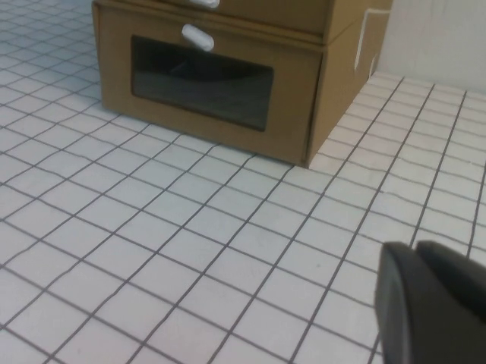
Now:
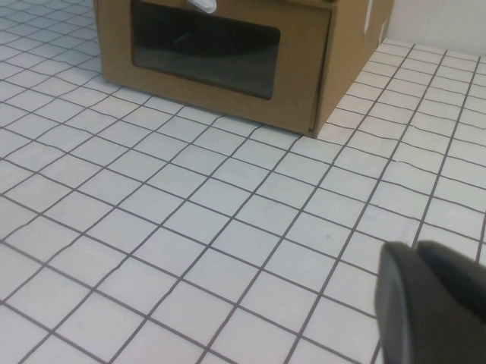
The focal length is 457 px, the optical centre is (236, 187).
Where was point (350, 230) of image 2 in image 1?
[339, 259]
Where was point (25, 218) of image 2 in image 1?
[25, 244]
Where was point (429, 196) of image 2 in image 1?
[415, 227]
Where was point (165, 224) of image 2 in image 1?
[161, 251]
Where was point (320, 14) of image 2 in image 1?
[311, 57]
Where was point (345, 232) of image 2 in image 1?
[334, 261]
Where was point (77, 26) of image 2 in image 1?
[78, 52]
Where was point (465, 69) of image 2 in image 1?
[452, 103]
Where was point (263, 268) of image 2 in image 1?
[256, 296]
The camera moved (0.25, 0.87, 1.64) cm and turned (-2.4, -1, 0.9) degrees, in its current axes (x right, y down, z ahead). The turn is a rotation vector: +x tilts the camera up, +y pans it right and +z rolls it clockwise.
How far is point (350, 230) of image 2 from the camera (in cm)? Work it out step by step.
Same point in image 1: (339, 259)
Lens distortion: small
Without the rotation = (339, 259) rotated by (2.4, 1, -0.9) degrees = (348, 238)
Disparity in y = 238 - 230 = 8 px, too small to triangulate
Depth by eye ≈ 38.8 cm
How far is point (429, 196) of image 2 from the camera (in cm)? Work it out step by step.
Same point in image 1: (415, 227)
Lens distortion: small
Without the rotation = (415, 227) rotated by (2.4, 1, -0.9) degrees = (424, 205)
Disparity in y = 205 - 196 = 9 px, too small to triangulate
Depth by eye ≈ 42.4 cm
